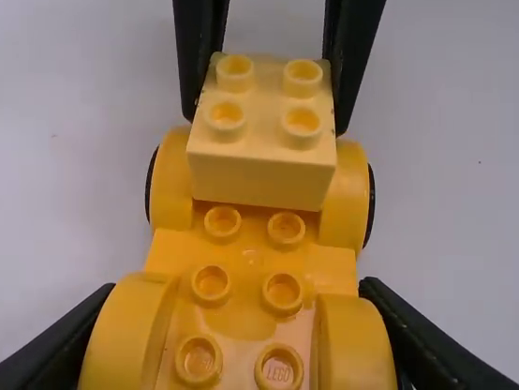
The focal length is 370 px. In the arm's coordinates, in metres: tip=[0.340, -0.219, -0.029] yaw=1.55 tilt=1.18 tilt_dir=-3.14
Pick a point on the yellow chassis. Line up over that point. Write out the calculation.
Yellow chassis: at (247, 263)
Going straight down, the gripper lands at: (238, 301)
Offset right in the picture ≈ 0.003 m
Offset up in the picture ≈ 0.005 m
Picture right, in the arm's axes = (cos(yaw), sin(yaw)) = (cos(1.55), sin(1.55)) = (0.021, 1.000)
Picture up, in the arm's axes = (-sin(yaw), cos(yaw)) = (-1.000, 0.021)
Move = offset right * picture right + offset up * picture up = 0.003 * (0.021, 1.000) + 0.005 * (-1.000, 0.021) = (-0.005, 0.003) m
Target = tip + move = (0.340, -0.219) + (-0.005, 0.003) = (0.335, -0.216) m
Length of the move = sqrt((-0.005)^2 + 0.003^2) = 0.006 m
Lined up to begin with (within 0.02 m)? 0.006 < 0.02, so yes
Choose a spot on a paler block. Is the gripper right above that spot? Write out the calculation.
Paler block: at (261, 177)
Going straight down, the gripper lands at: (238, 301)
Offset right in the picture ≈ 0.007 m
Offset up in the picture ≈ 0.016 m
Picture right, in the arm's axes = (cos(yaw), sin(yaw)) = (cos(1.55), sin(1.55)) = (0.021, 1.000)
Picture up, in the arm's axes = (-sin(yaw), cos(yaw)) = (-1.000, 0.021)
Move = offset right * picture right + offset up * picture up = 0.007 * (0.021, 1.000) + 0.016 * (-1.000, 0.021) = (-0.016, 0.007) m
Target = tip + move = (0.340, -0.219) + (-0.016, 0.007) = (0.324, -0.212) m
Length of the move = sqrt((-0.016)^2 + 0.007^2) = 0.017 m
Lined up (within 0.02 m)? 0.017 < 0.02, so yes
